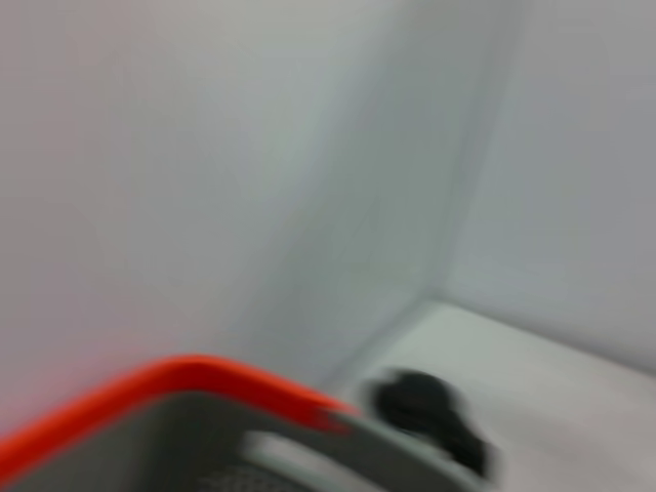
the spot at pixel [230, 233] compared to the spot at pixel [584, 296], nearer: The spot at pixel [230, 233]
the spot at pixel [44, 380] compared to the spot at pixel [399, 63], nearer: The spot at pixel [44, 380]
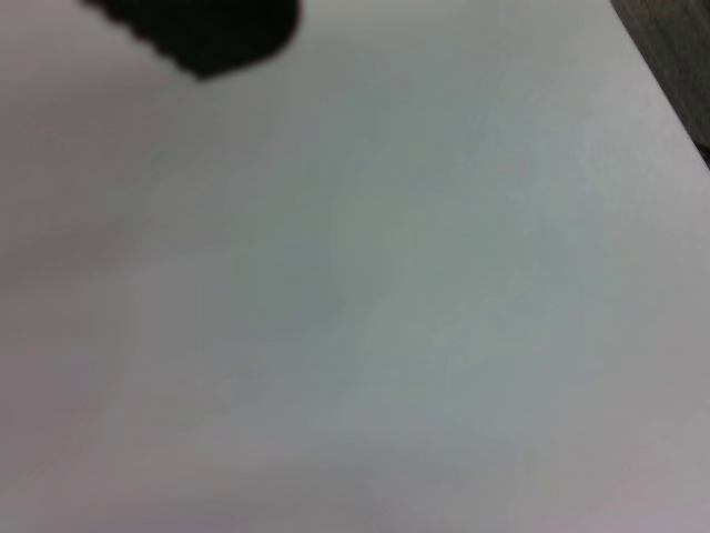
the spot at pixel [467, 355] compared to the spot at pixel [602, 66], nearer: The spot at pixel [467, 355]
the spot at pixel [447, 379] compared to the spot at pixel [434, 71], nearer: The spot at pixel [447, 379]
